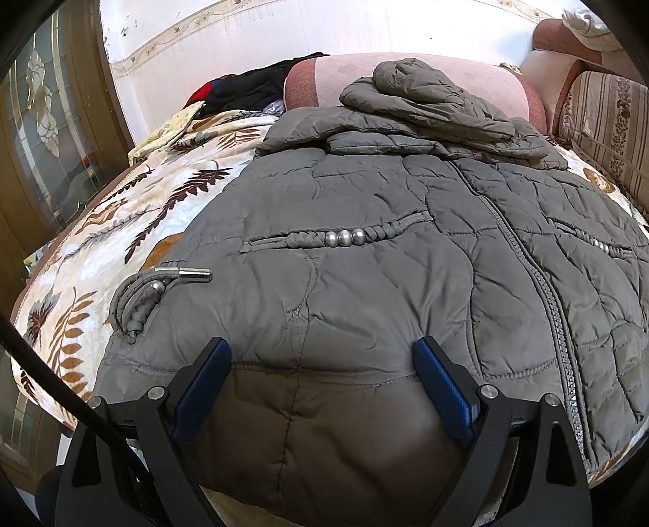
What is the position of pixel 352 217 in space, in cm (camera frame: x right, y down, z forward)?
(2.2, -3.9, 17.9)

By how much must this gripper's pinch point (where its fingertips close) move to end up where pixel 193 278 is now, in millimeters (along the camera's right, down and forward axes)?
(-78, -30, 6)

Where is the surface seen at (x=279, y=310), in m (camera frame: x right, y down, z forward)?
(-0.021, 0.019, 0.117)

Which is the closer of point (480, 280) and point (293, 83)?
point (480, 280)

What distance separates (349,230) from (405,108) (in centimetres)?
19.1

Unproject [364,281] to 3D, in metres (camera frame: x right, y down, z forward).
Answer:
(0.022, 0.006, 0.130)

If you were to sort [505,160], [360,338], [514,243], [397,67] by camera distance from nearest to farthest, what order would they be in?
1. [360,338]
2. [514,243]
3. [505,160]
4. [397,67]

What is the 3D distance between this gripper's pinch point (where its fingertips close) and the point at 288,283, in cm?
3.3

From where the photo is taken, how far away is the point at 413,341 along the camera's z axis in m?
0.10

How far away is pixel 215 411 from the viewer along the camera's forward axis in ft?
0.28

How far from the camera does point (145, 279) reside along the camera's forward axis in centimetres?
12.5

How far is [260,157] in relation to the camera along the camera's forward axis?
0.30m

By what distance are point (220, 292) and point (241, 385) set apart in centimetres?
5.6

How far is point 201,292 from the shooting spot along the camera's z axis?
131mm

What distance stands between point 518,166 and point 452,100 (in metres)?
0.12

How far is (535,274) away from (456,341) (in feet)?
0.23

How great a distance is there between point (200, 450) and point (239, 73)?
1104mm

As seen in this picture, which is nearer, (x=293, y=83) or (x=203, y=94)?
(x=293, y=83)

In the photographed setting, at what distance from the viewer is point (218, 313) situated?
4.68 inches

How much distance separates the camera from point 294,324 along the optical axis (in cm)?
11.1

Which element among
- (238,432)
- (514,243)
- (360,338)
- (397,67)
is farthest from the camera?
(397,67)

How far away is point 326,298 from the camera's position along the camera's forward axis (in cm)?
12.3

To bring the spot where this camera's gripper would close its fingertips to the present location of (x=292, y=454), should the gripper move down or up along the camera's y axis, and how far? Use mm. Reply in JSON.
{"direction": "down", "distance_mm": 32}

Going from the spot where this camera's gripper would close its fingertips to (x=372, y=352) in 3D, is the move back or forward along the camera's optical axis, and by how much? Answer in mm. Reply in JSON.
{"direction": "back", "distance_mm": 28}

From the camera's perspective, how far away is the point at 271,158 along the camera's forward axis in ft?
0.91

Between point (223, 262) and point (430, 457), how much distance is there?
0.496 ft

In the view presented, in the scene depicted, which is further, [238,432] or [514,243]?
[514,243]
